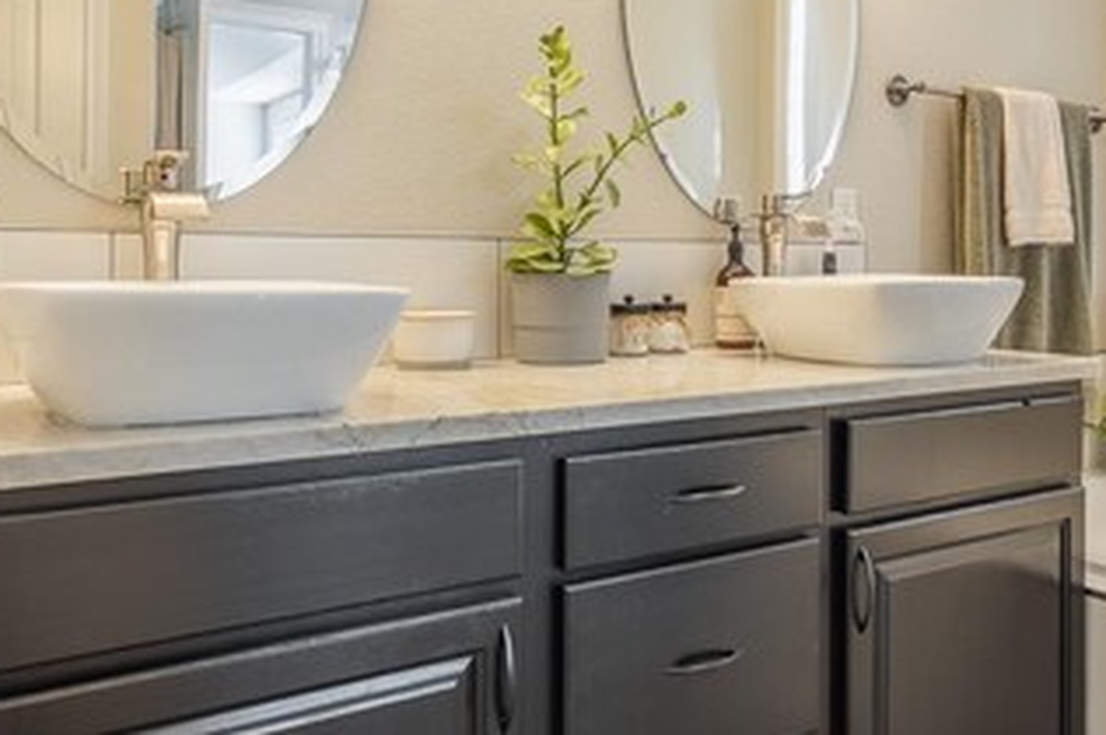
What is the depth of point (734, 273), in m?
2.04
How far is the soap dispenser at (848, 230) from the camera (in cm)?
231.8
